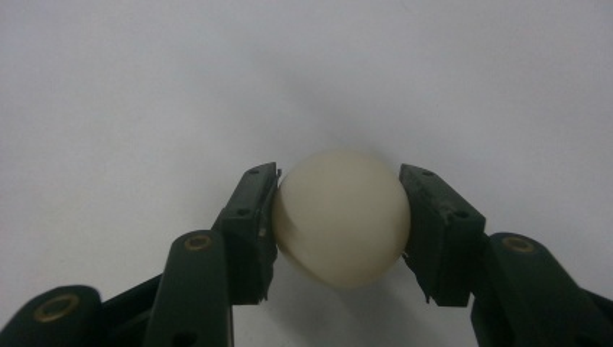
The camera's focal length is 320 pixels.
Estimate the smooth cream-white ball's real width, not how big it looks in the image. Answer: 37 mm
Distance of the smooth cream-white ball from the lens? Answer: 80 mm
